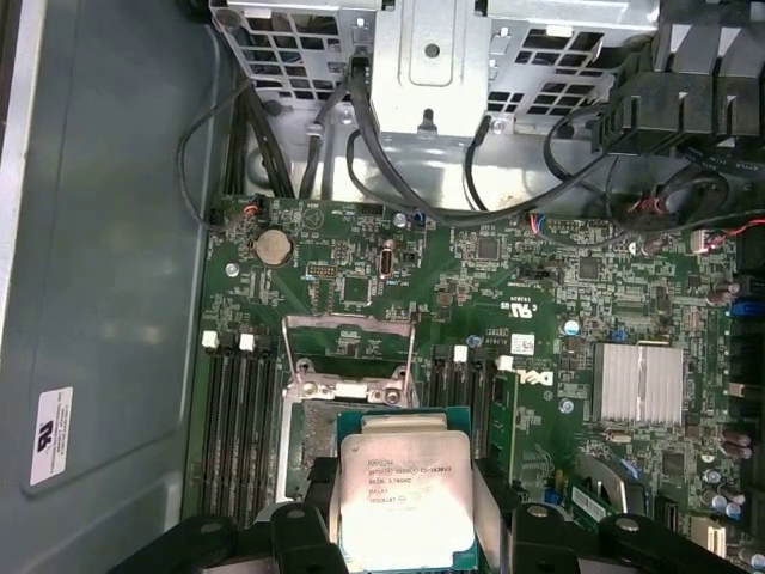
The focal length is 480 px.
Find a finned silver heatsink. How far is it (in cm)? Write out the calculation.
Pixel: (638, 377)
Endpoints: (594, 381), (682, 386)
Size in pixels = sqrt((682 - 594)^2 + (386 - 381)^2) = 88 px
True size: about 4.7 cm
Distance = focal length * true size / size in pixels = 480 * 4.7 / 88 = 25.6 cm
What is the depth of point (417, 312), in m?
0.270
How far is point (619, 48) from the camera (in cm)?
21.2
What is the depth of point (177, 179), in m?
0.236
